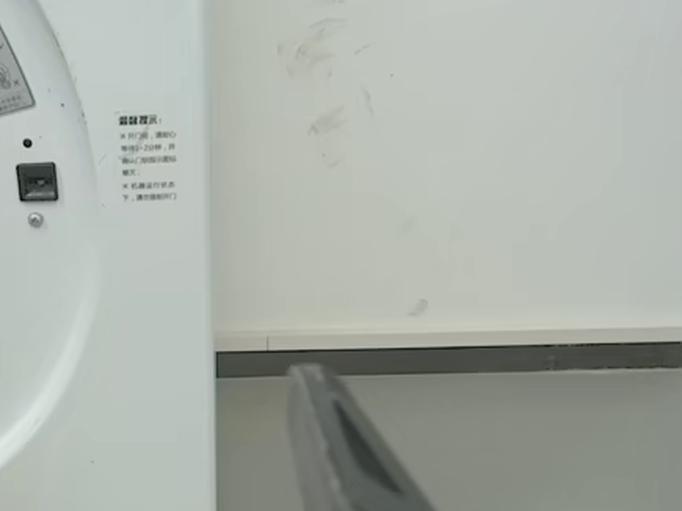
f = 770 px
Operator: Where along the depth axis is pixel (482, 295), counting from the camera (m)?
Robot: 1.162 m
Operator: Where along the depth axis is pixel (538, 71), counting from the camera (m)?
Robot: 1.056 m
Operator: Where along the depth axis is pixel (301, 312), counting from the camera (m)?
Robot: 1.132 m
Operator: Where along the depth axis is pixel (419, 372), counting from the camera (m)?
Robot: 1.200 m
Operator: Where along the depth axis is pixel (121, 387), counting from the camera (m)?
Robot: 0.457 m
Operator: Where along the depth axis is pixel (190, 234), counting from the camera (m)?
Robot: 0.425 m
